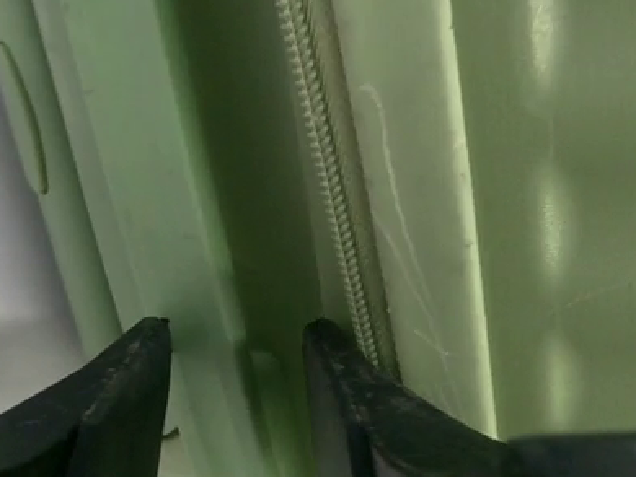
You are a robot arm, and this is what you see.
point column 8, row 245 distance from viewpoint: 7.3 inches
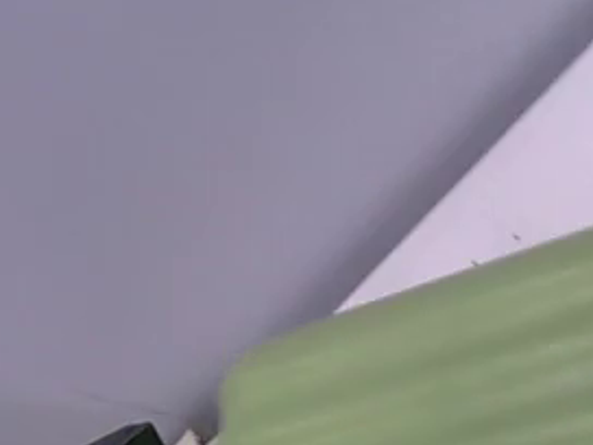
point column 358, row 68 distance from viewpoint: 25.8 inches
